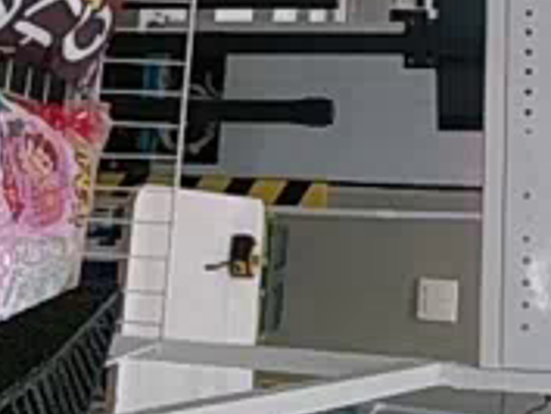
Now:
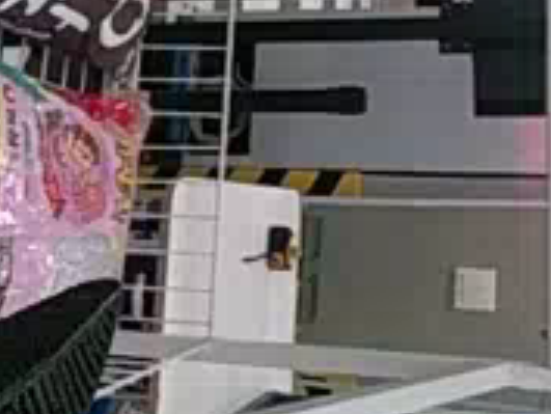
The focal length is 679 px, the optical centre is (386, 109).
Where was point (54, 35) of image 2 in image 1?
[18, 50]
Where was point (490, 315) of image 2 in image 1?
[452, 327]
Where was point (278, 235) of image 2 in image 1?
[241, 243]
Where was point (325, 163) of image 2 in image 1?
[292, 173]
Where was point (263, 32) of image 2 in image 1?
[233, 44]
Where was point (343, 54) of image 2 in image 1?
[312, 66]
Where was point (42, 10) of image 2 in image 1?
[7, 27]
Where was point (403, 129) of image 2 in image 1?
[370, 141]
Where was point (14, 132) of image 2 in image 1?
out of view
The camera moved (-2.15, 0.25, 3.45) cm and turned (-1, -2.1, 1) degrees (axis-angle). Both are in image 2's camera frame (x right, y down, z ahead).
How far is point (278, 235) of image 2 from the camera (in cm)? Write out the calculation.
In image 1: (241, 243)
Lens distortion: small
Without the rotation = (241, 243) rotated by (1, 2.1, -1) degrees = (269, 232)
Parallax in x = 269 - 278 = -9 px, too small to triangulate
Depth by eye: about 127.0 cm
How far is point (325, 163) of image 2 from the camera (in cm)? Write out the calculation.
In image 1: (292, 173)
Lens distortion: small
Without the rotation = (292, 173) rotated by (1, 2.1, -1) degrees = (318, 162)
Parallax in x = 318 - 325 = -7 px, too small to triangulate
Depth by eye: about 216.7 cm
